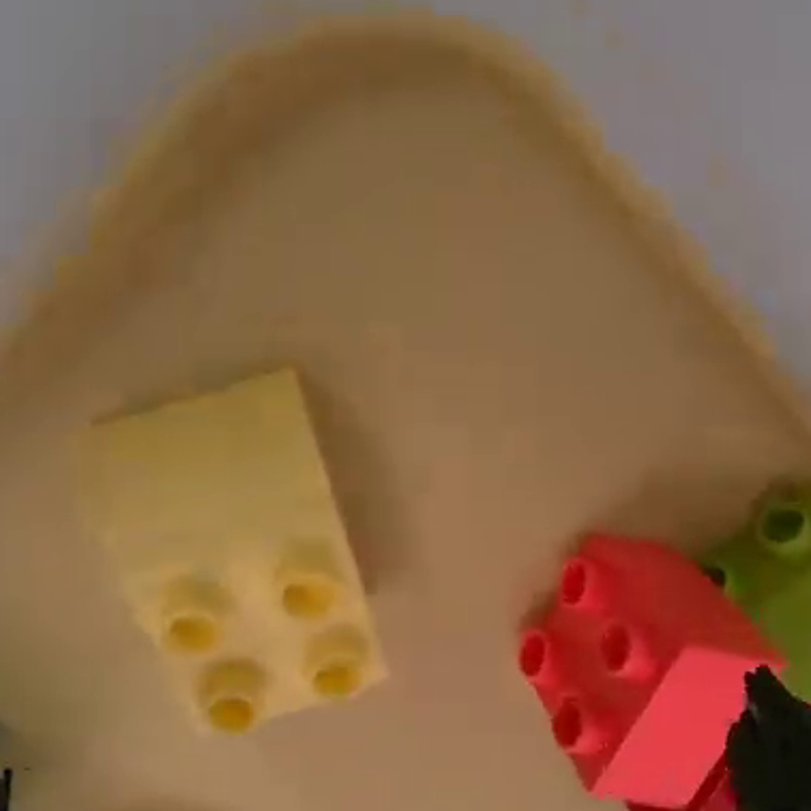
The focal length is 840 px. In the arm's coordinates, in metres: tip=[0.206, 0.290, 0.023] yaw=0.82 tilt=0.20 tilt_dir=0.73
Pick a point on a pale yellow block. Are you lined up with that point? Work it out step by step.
Pale yellow block: pixel (234, 543)
Spot straight below the gripper: (315, 597)
Error right in the image ≈ -0.011 m
Error up in the image ≈ 0.007 m
Image right, in the arm's axes = (cos(yaw), sin(yaw)) = (cos(0.82), sin(0.82)) = (0.682, 0.731)
Image up, in the arm's axes = (-sin(yaw), cos(yaw)) = (-0.731, 0.682)
Move = error right × image right + error up × image up = -0.011 × (0.682, 0.731) + 0.007 × (-0.731, 0.682) = (-0.013, -0.003) m
New position = tip + move = (0.206, 0.290) + (-0.013, -0.003) = (0.193, 0.287) m
Length of the move = √((-0.013)² + (-0.003)²) = 0.013 m
Lined up (within 0.02 m)? 0.013 < 0.02, so yes
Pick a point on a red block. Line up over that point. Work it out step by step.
Red block: pixel (642, 664)
Spot straight below the gripper: (315, 597)
Error right in the image ≈ 0.048 m
Error up in the image ≈ -0.014 m
Image right, in the arm's axes = (cos(yaw), sin(yaw)) = (cos(0.82), sin(0.82)) = (0.682, 0.731)
Image up, in the arm's axes = (-sin(yaw), cos(yaw)) = (-0.731, 0.682)
Move = error right × image right + error up × image up = 0.048 × (0.682, 0.731) + (-0.014) × (-0.731, 0.682) = (0.043, 0.026) m
New position = tip + move = (0.206, 0.290) + (0.043, 0.026) = (0.249, 0.316) m
Length of the move = √(0.043² + 0.026²) = 0.050 m
Lined up before moving (within 0.02 m)? 0.050 ≥ 0.02, so no
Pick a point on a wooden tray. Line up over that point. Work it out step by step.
Wooden tray: pixel (460, 258)
Spot straight below the gripper: (315, 597)
Error right in the image ≈ 0.025 m
Error up in the image ≈ 0.040 m
Image right, in the arm's axes = (cos(yaw), sin(yaw)) = (cos(0.82), sin(0.82)) = (0.682, 0.731)
Image up, in the arm's axes = (-sin(yaw), cos(yaw)) = (-0.731, 0.682)
Move = error right × image right + error up × image up = 0.025 × (0.682, 0.731) + 0.040 × (-0.731, 0.682) = (-0.012, 0.046) m
New position = tip + move = (0.206, 0.290) + (-0.012, 0.046) = (0.194, 0.336) m
Length of the move = √((-0.012)² + 0.046²) = 0.048 m
Lined up before moving (within 0.02 m)? 0.048 ≥ 0.02, so no
